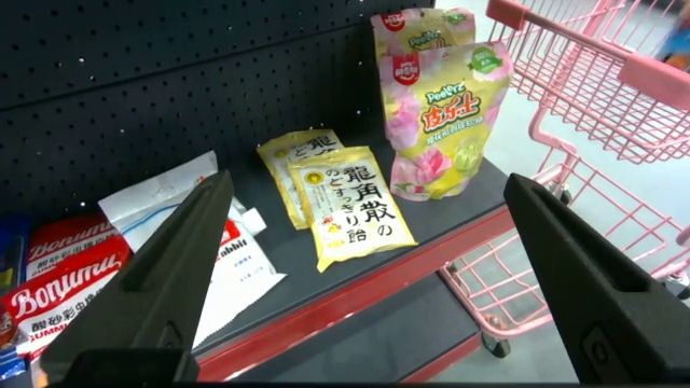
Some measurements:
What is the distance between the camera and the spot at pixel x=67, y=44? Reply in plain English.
The estimated depth of the spot at pixel x=67, y=44 from the camera is 394 mm.

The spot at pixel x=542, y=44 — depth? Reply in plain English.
In camera coordinates, the spot at pixel x=542, y=44 has a depth of 493 mm.

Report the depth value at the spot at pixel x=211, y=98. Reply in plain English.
The distance from the camera to the spot at pixel x=211, y=98 comes out to 507 mm.

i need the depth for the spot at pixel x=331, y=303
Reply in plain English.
Relative to the camera, the spot at pixel x=331, y=303 sits at a depth of 437 mm.

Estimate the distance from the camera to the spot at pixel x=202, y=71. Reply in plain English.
The estimated depth of the spot at pixel x=202, y=71 from the camera is 478 mm.

